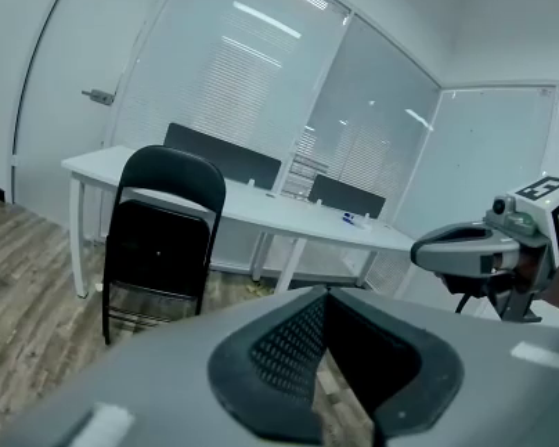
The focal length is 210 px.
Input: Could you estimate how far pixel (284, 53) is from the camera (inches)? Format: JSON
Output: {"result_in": 46.3}
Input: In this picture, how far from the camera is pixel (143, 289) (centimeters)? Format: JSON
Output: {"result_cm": 91.2}
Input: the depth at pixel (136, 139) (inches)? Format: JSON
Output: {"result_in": 48.3}
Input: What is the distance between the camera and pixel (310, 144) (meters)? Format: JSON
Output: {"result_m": 1.493}
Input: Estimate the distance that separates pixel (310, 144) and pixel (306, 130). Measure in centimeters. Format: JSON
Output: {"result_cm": 11.1}
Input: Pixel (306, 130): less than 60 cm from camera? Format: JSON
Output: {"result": false}
